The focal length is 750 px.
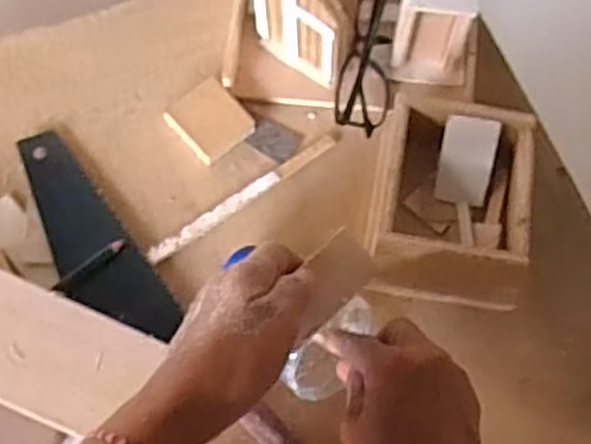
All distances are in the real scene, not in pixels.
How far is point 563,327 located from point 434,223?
10.4 cm

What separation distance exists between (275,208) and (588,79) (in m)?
1.174

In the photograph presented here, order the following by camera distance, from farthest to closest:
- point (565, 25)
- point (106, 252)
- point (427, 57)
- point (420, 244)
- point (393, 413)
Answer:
1. point (565, 25)
2. point (427, 57)
3. point (106, 252)
4. point (420, 244)
5. point (393, 413)

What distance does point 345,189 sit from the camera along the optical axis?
508mm

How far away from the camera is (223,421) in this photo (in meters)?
0.316

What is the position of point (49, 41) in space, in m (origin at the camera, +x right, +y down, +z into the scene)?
(-0.183, -0.135, 0.562)

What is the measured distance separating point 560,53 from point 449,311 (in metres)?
1.179

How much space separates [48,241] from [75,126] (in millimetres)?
90

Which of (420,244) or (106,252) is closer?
(420,244)

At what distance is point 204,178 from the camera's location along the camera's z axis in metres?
0.518

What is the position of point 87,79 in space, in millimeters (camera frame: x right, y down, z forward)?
(-152, -104, 550)

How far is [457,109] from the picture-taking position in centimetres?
47.4

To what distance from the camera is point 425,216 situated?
0.489 meters

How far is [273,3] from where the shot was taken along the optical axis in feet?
1.676

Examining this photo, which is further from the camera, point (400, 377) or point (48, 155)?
point (48, 155)

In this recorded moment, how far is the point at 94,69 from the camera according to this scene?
552 millimetres

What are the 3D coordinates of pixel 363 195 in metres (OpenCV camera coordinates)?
(0.046, -0.018, 0.503)

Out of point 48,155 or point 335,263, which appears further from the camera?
point 48,155

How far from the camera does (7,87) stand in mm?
547

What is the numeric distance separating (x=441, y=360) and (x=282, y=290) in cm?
8.8

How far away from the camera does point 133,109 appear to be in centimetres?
54.0

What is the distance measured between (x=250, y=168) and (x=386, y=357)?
20.0 cm

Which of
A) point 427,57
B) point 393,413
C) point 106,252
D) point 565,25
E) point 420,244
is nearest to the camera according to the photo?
point 393,413
